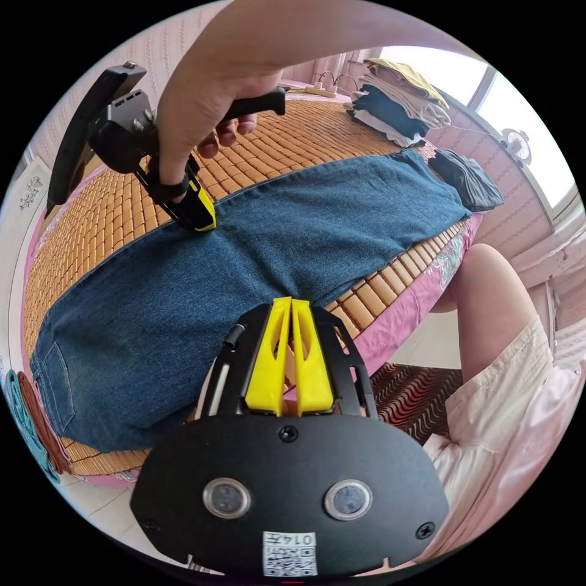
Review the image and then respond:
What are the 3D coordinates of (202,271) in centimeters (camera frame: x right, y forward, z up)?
(-11.2, 18.5, 3.3)

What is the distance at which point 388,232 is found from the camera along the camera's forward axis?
23.3cm

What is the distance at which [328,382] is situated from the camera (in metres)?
0.069

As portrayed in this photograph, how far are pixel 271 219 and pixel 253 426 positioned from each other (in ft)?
0.744

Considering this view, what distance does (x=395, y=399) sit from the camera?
37.3 cm

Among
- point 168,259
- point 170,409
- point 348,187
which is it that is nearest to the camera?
point 170,409

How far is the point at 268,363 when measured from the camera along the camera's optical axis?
76 millimetres

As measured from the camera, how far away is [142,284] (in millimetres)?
168

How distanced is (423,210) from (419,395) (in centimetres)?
42.4

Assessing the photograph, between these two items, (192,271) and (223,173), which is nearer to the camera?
(192,271)

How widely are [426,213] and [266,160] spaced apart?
345 mm

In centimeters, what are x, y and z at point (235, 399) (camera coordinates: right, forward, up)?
(-2.4, 6.0, -4.0)

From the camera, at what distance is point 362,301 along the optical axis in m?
0.210

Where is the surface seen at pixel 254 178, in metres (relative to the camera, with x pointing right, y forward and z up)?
(-0.075, 0.257, 0.214)

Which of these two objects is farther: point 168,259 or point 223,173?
point 223,173

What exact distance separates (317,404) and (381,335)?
7.15 inches

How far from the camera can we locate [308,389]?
6.6cm

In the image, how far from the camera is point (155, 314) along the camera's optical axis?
161mm

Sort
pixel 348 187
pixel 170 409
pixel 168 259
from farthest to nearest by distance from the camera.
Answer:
pixel 348 187 > pixel 168 259 > pixel 170 409

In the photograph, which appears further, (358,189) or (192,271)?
(358,189)

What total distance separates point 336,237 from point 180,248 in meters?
0.204

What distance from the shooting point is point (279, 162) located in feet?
0.920

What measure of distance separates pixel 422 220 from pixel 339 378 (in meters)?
0.339
